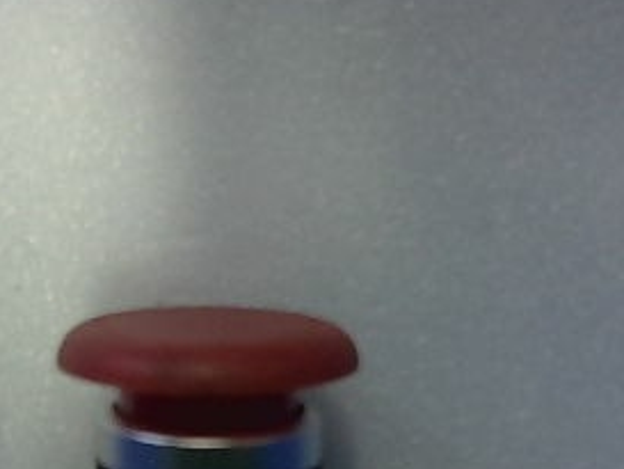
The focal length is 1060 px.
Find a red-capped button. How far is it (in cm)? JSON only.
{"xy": [206, 367], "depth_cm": 12.3}
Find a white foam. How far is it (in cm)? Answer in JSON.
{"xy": [444, 104], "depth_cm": 15.3}
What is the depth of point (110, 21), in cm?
15.4
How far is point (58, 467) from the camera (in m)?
0.160
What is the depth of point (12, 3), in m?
0.155
